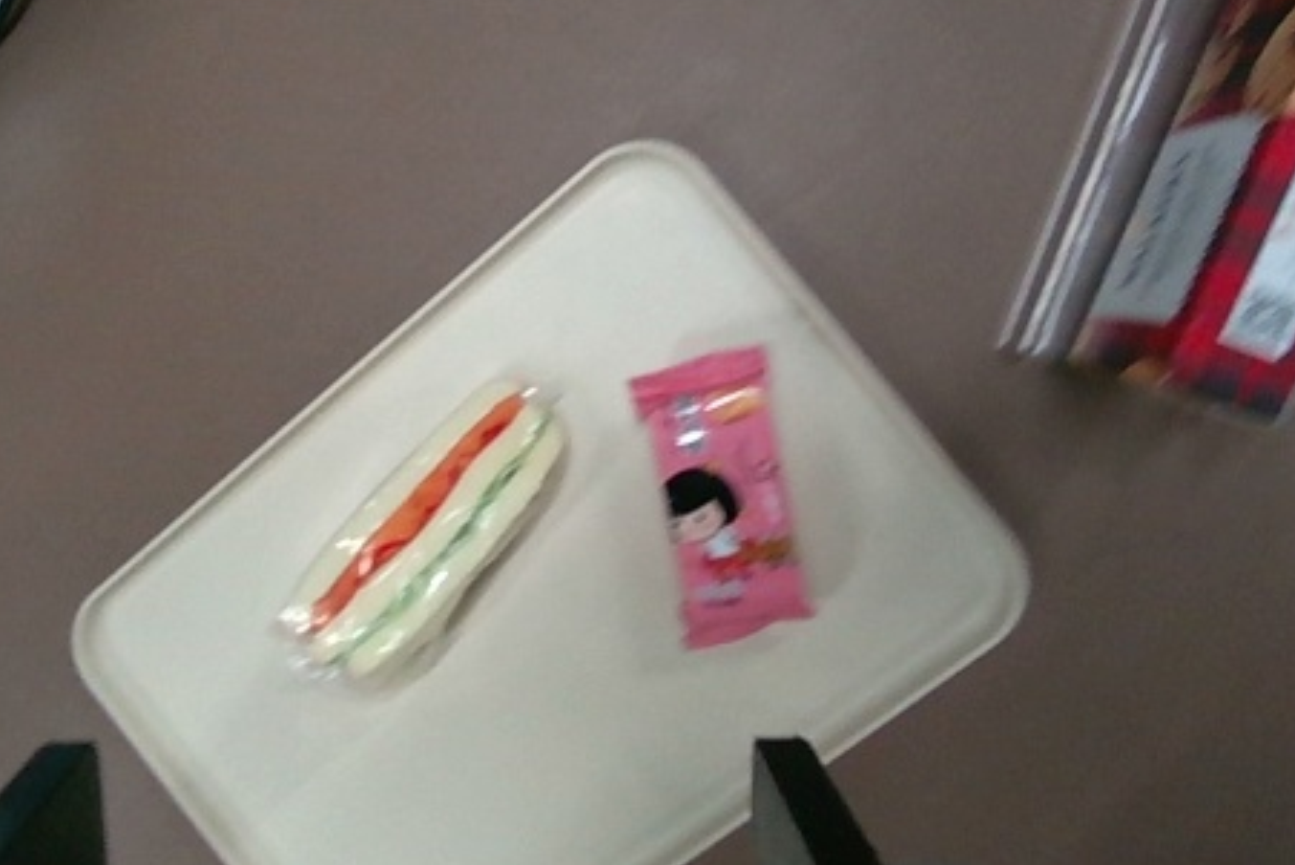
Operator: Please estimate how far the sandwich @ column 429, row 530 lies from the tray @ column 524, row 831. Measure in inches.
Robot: 5.9 inches
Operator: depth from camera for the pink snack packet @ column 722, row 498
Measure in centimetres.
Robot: 45.2 centimetres
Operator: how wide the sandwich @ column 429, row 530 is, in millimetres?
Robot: 60 millimetres
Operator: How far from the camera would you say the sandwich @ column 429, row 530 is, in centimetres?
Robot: 49.7 centimetres
